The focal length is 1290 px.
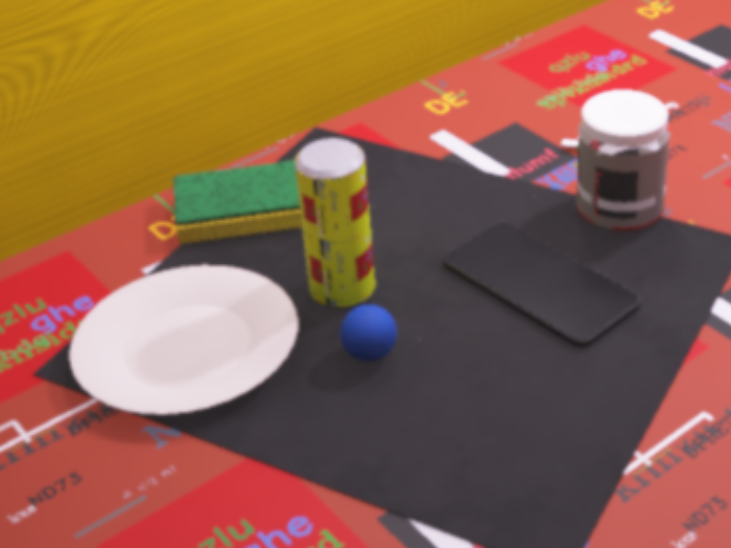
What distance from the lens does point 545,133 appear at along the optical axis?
1247 mm

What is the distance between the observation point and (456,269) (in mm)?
1073

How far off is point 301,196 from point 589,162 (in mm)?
253

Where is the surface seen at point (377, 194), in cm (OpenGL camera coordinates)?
(1.1, 7.3, -118.1)

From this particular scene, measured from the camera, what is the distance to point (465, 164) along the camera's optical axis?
3.977 ft

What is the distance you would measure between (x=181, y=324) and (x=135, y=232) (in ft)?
0.492

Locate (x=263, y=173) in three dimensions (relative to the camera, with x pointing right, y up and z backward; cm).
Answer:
(-9.2, 9.2, -117.5)

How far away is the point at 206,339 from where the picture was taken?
1033 millimetres

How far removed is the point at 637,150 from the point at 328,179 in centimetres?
26.8

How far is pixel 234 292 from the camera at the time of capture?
1.066m

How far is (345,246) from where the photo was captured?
1.014 m

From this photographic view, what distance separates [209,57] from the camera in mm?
1572

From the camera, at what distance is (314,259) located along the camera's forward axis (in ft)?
3.377

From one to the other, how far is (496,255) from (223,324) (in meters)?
0.232

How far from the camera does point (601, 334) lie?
99.9cm

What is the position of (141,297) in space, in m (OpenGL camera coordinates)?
(-0.179, -0.017, -1.068)
